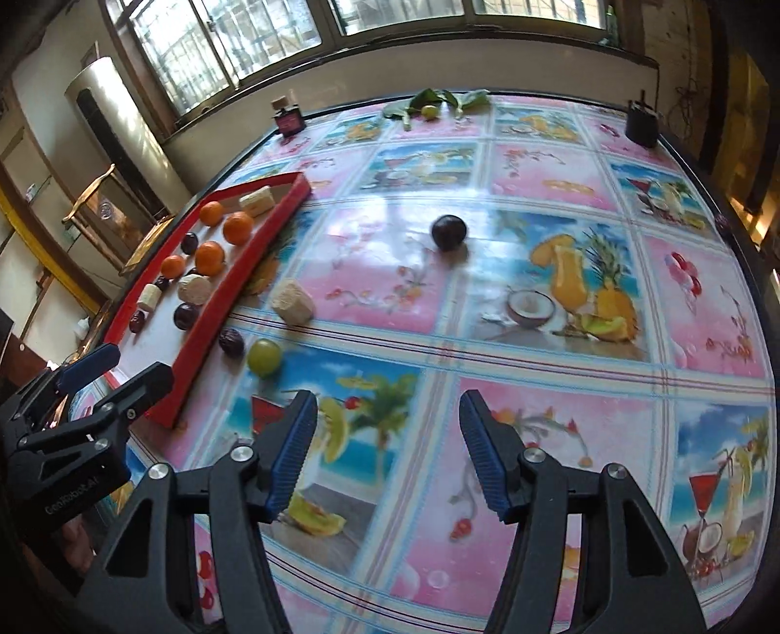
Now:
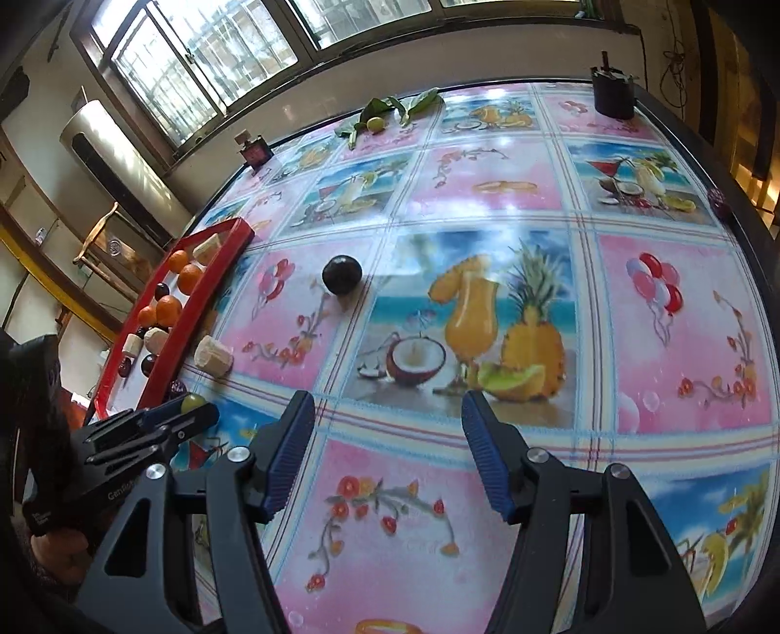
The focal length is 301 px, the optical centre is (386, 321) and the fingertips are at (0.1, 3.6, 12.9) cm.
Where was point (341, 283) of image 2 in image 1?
[452, 239]
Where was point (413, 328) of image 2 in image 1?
[523, 284]
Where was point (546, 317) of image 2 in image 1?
[619, 286]
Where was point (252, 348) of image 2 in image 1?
[341, 296]
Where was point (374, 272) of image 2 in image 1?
[474, 236]
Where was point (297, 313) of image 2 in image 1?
[395, 264]
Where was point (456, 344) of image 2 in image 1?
[561, 298]
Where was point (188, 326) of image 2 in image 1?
[242, 274]
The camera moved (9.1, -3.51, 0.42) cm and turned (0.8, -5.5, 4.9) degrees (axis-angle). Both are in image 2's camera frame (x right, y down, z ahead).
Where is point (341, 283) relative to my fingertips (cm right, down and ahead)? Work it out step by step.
Match in image 1: (452, 239)
Lens distortion: small
Without the rotation = (452, 239) rotated by (-0.8, 5.5, -4.9) degrees = (475, 235)
Parallax in x = 475 - 341 = 134 px
Pixels from centre = 475 - 386 = 89 px
Depth = (focal length * move right - pixels from centre * move ahead) / parallax = (301 * 9.1 - 89 * 0.42) / 134 = (2739.1 - 37.38) / 134 = 2701.72 / 134 = 20.2 cm
Right of the camera = (x - centre x) * depth / focal length = (341 - 386) * 20.2 / 301 = -3.0 cm
Down from the camera = (y - centre y) * depth / focal length = (283 - 321) * 20.2 / 301 = -2.6 cm
From the fingertips = (right, down, depth) - fingertips = (-3.0, -2.6, 20.2) - (0.1, 3.6, 12.9) = (-3.1, -6.2, 7.3) cm
Is that point where the fingertips would close? no
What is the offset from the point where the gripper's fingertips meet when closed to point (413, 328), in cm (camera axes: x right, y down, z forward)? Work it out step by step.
Match in image 1: (523, 284)
Lens distortion: too large to triangulate
Depth ≈ 17.2 cm
Right of the camera = (x - centre x) * depth / focal length = (413 - 386) * 17.2 / 301 = 1.5 cm
Down from the camera = (y - centre y) * depth / focal length = (328 - 321) * 17.2 / 301 = 0.4 cm
From the fingertips = (right, down, depth) - fingertips = (1.5, 0.4, 17.2) - (0.1, 3.6, 12.9) = (1.4, -3.2, 4.3) cm
Is that point where the fingertips would close? no
